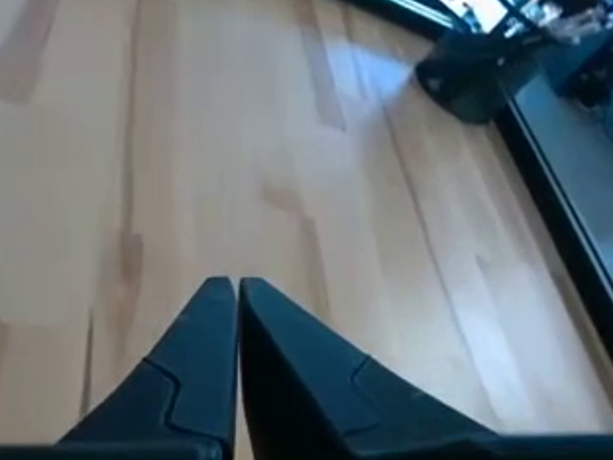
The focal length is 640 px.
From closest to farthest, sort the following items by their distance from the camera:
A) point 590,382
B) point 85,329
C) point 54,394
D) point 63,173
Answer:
1. point 54,394
2. point 85,329
3. point 63,173
4. point 590,382

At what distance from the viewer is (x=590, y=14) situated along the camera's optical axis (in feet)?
1.82

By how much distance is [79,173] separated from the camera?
0.31m

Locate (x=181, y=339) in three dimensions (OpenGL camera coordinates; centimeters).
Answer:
(-1.6, -1.4, -8.0)

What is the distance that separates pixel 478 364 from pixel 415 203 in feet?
0.40

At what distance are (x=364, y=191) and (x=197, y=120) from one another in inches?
4.86

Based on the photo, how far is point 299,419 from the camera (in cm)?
7.3

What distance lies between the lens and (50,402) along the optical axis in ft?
0.78

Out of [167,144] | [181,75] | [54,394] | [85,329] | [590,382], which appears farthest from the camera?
[590,382]

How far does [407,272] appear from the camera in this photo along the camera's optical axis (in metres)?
0.41

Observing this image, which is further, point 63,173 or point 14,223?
point 63,173

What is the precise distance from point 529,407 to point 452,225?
0.435ft

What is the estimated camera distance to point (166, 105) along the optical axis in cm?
38.1

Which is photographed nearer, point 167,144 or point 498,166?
point 167,144

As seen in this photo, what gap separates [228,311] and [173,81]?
0.34 m

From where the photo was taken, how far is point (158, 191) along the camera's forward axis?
0.34 meters

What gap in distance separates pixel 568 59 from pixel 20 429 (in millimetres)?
3491

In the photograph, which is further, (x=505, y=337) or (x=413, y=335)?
(x=505, y=337)

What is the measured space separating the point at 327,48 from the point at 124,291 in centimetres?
32.8

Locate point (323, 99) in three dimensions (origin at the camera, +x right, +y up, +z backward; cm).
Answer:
(1.1, 9.8, -48.5)

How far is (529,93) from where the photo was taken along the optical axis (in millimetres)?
3170

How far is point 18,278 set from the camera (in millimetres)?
259

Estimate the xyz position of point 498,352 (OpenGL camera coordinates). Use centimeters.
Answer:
(11.1, -7.3, -41.2)
